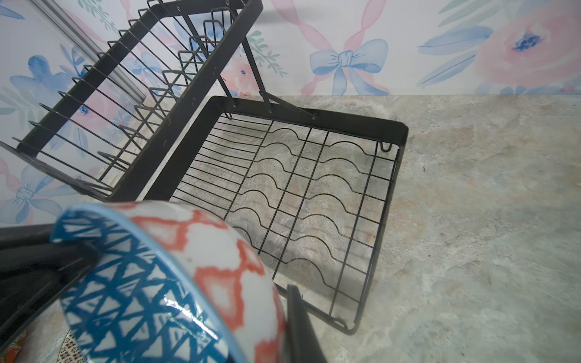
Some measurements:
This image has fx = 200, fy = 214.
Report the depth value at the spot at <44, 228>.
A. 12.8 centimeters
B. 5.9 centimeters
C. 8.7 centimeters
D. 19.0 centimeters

C

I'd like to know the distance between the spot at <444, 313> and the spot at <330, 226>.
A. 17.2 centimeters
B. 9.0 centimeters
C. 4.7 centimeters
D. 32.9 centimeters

A

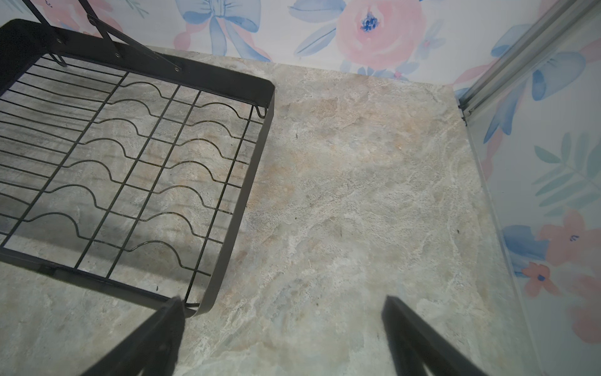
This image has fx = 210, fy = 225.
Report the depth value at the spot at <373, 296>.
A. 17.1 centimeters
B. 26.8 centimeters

B

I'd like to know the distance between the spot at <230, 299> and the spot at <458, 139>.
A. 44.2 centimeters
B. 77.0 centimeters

A

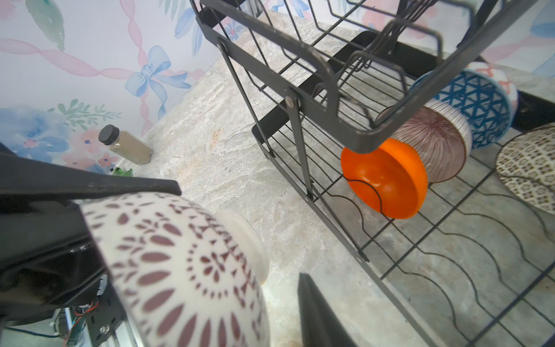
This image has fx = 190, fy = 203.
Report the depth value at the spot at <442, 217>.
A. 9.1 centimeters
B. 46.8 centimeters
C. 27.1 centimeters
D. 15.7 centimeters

C

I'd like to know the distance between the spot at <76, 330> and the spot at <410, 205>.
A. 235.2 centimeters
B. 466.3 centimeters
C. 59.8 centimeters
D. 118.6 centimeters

C

